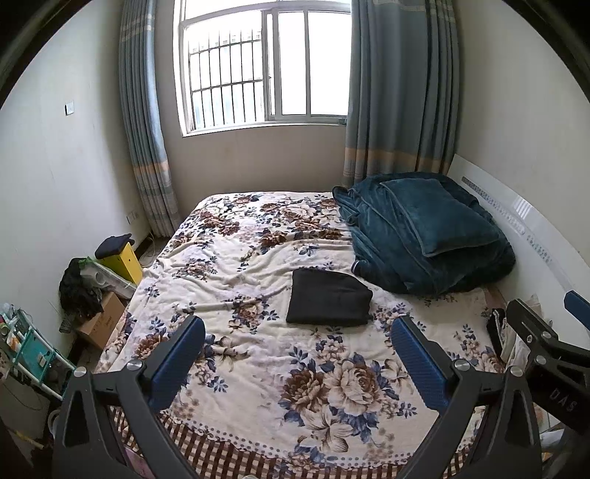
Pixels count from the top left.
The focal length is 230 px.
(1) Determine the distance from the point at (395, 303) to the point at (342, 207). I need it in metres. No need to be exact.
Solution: 0.7 meters
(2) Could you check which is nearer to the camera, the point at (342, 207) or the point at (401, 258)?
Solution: The point at (401, 258)
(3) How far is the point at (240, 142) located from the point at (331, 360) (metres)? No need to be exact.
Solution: 1.6 meters
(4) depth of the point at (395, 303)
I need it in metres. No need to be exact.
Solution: 0.8 meters
